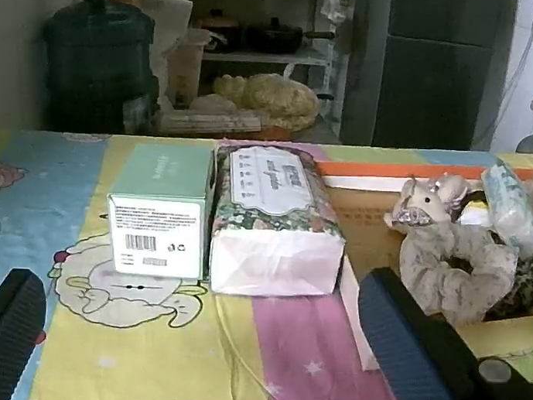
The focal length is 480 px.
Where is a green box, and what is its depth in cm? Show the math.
Location: (159, 217)
Edges: (108, 206), (211, 212)
Size in pixels = √((211 − 108)² + (212 − 206)²) = 103 px
True size ≈ 6.9 cm
Depth = focal length × true size ÷ size in pixels = 480 × 6.9 ÷ 103 = 32.2 cm
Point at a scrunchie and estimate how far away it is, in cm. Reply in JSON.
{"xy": [457, 271], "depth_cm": 29.5}
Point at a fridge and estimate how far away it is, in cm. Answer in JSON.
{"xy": [430, 15], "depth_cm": 186.5}
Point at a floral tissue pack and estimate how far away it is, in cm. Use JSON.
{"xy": [275, 224], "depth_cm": 29.5}
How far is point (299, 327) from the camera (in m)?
0.285
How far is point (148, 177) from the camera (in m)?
0.331
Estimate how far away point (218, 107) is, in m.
1.400
